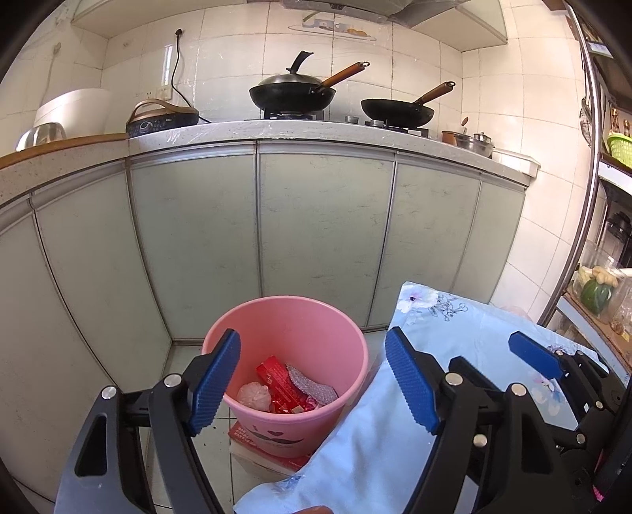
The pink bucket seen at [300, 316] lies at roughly 0.415 metres from the camera.
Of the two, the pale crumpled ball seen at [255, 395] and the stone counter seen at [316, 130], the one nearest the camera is the pale crumpled ball.
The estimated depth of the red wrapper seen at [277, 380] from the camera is 0.404 metres.
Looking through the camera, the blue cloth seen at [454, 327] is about 0.360 metres away.
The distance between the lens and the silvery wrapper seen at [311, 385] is 0.391 metres.
